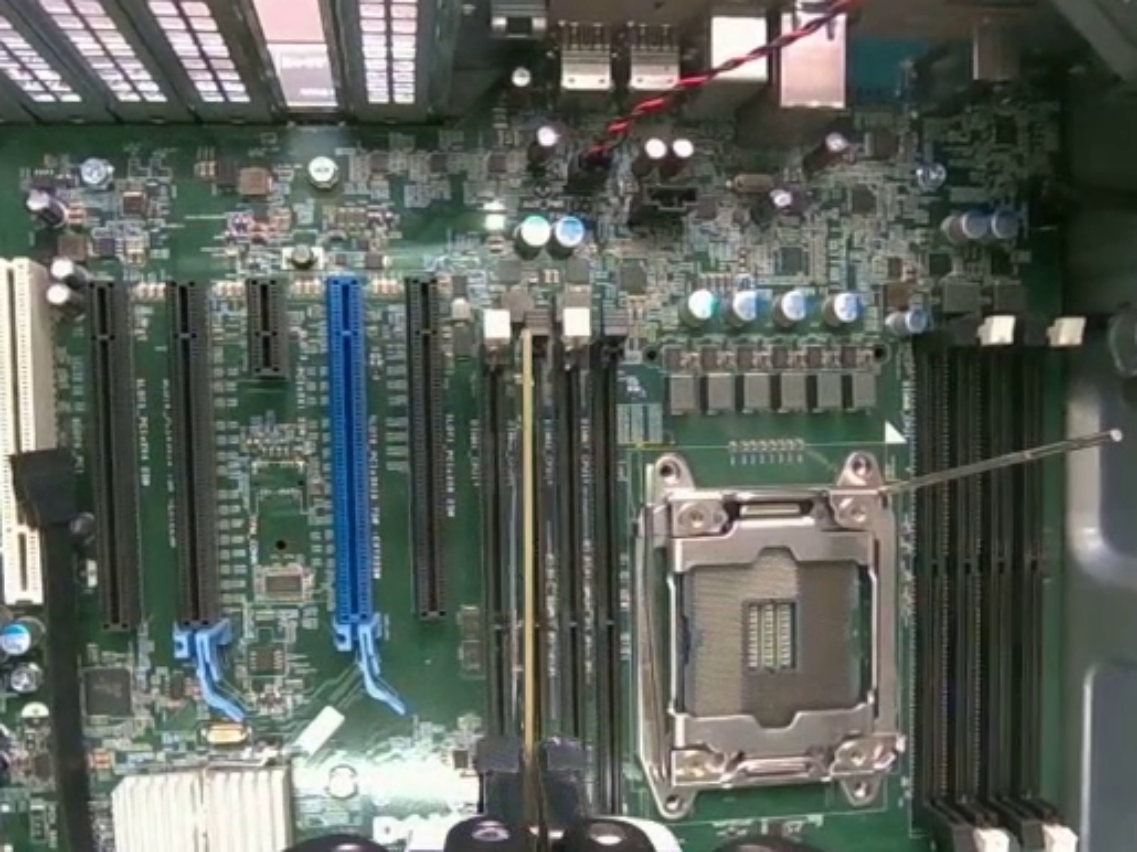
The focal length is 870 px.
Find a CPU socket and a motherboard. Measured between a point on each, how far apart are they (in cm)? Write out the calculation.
CPU socket: at (762, 588), depth ≈ 24.3 cm
Motherboard: at (477, 429), depth ≈ 23.7 cm
Offset in the image plane ≈ 9.1 cm
Depth offset = 24.3 − 23.7 = 0.6 cm
Straight-line distance = √(offset in the image plane² + depth offset²) = √(9.1² + 0.6²) = 9.1 cm
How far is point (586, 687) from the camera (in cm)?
24.0
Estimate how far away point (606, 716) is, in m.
0.241
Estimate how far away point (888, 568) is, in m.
0.248
